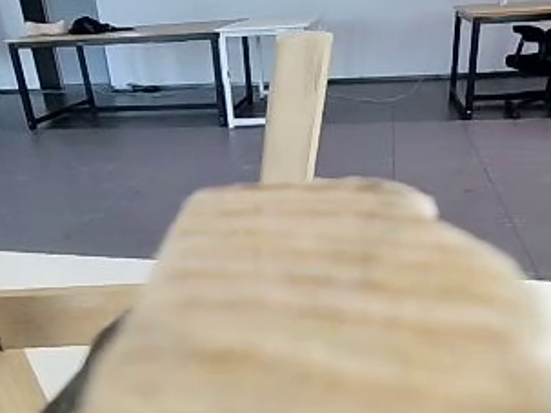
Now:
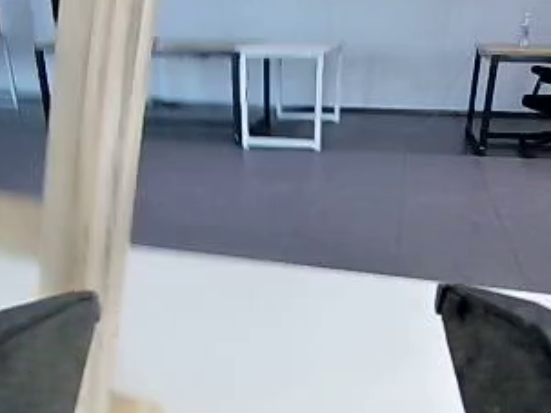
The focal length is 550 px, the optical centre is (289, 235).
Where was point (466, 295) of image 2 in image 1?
on the gripper
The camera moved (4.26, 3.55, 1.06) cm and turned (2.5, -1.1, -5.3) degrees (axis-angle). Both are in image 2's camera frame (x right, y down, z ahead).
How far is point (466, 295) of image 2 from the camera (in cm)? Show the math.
In image 1: it moves with the camera, so can't triangulate
Estimated depth ≈ 9.2 cm
